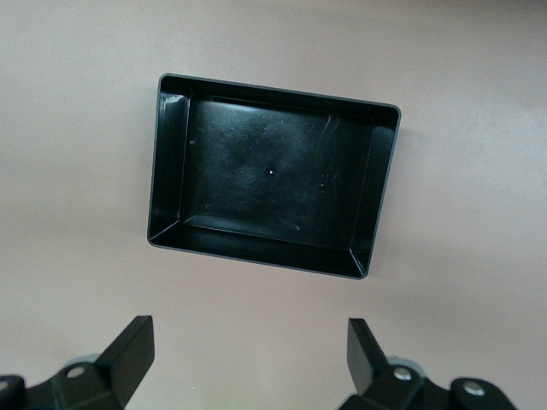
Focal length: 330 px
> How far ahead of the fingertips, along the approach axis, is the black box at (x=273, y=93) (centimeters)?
about 32.1 centimeters
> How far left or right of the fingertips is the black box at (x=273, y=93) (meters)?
0.011 meters to the right
